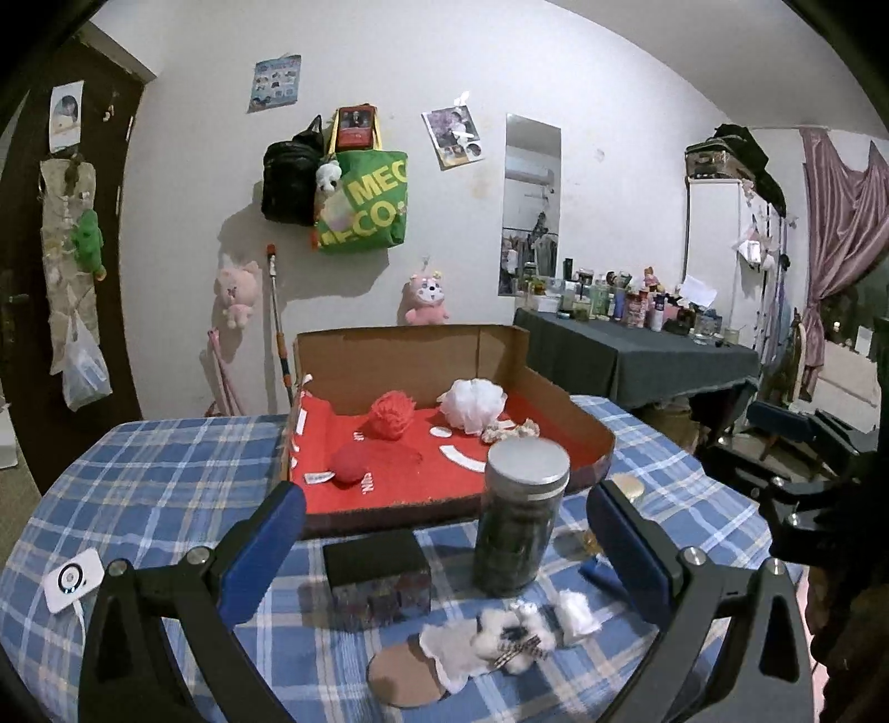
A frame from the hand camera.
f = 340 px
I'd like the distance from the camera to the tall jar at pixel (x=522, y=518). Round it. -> It's 0.21 metres away.
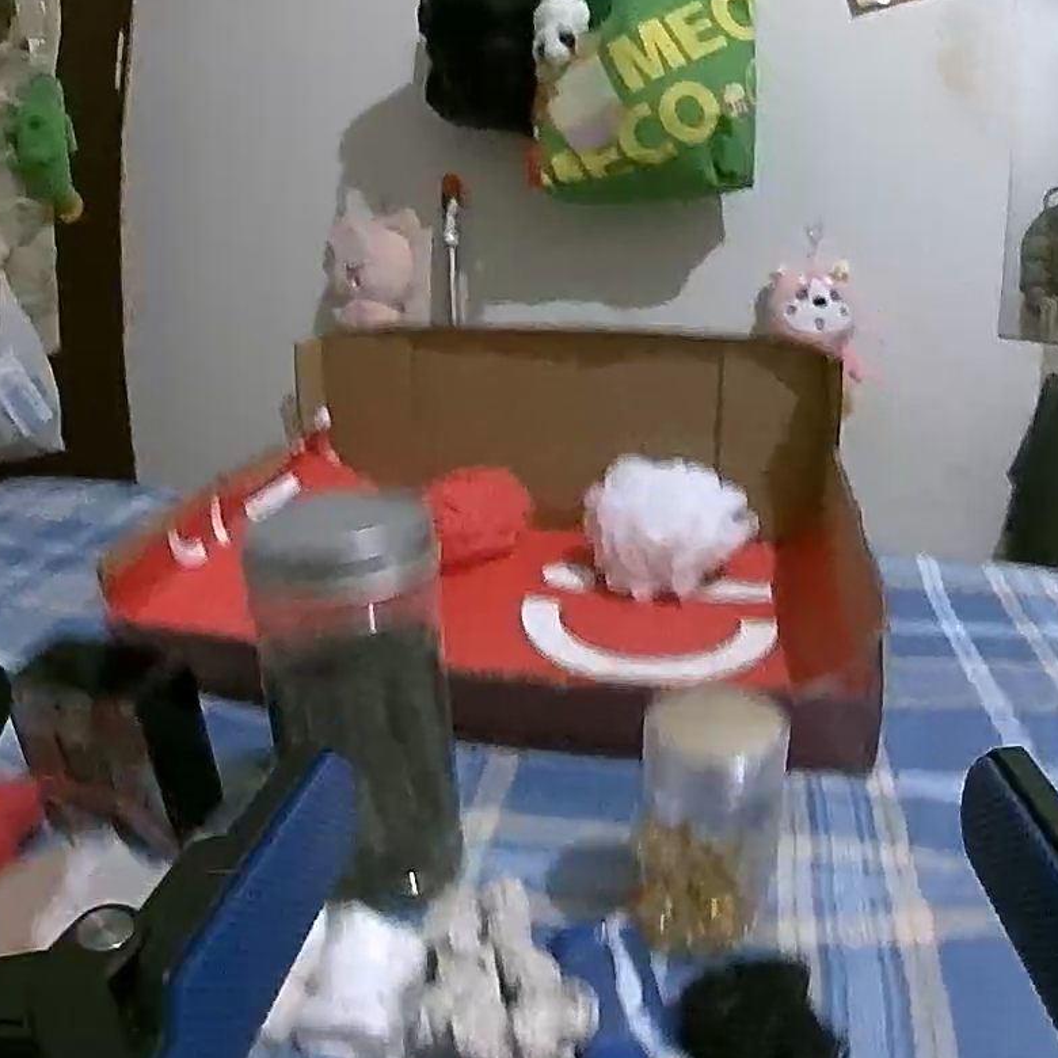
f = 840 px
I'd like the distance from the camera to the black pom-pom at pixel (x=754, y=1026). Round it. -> It's 0.18 metres away.
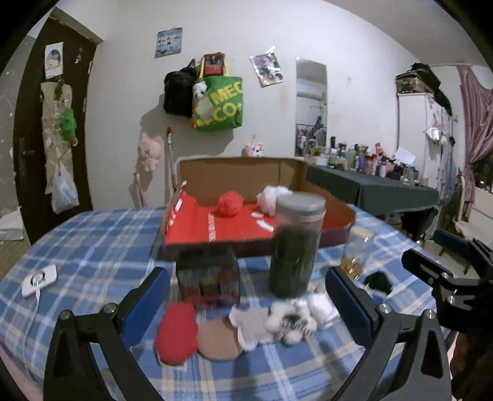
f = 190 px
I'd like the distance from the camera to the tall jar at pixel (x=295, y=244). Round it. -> It's 0.20 metres away.
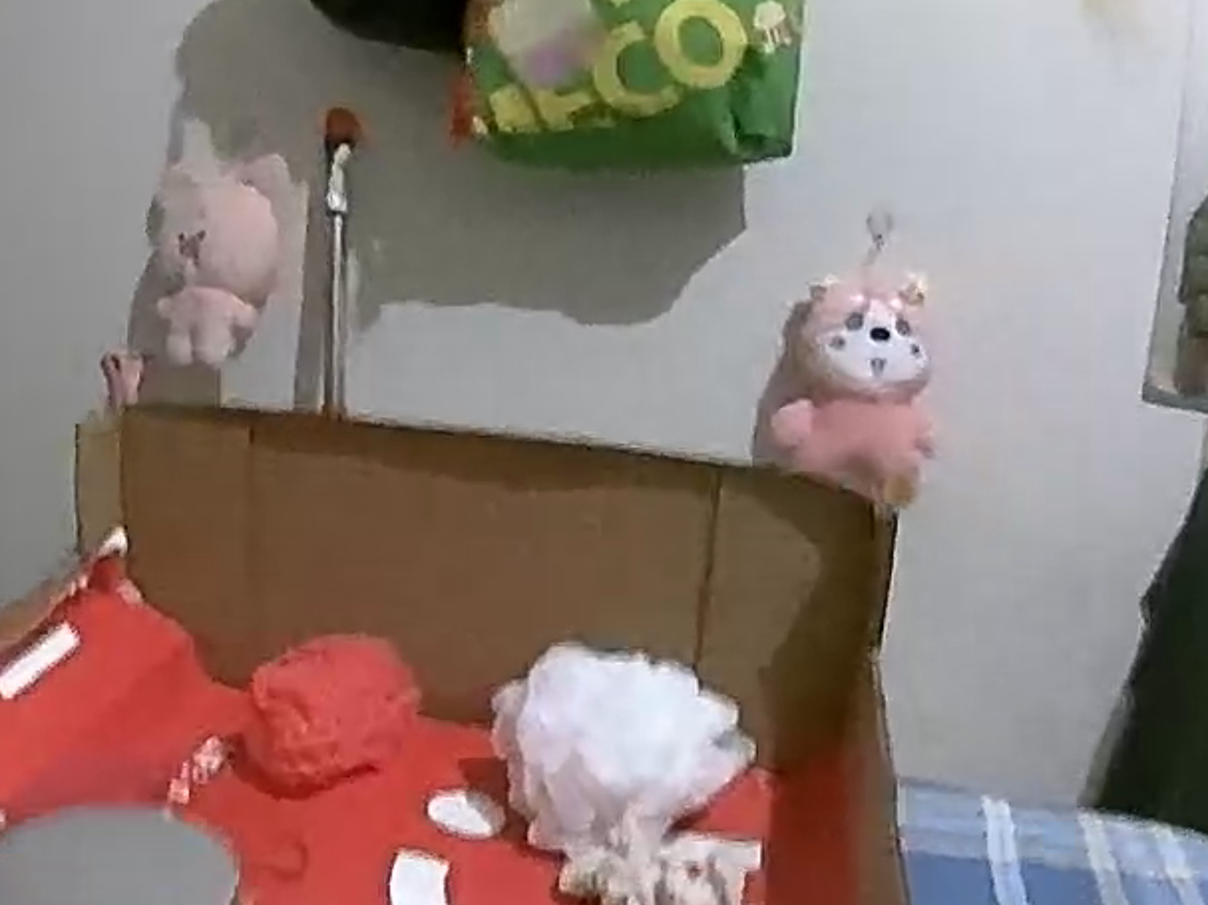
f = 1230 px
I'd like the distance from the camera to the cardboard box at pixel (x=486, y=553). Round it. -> It's 0.54 metres away.
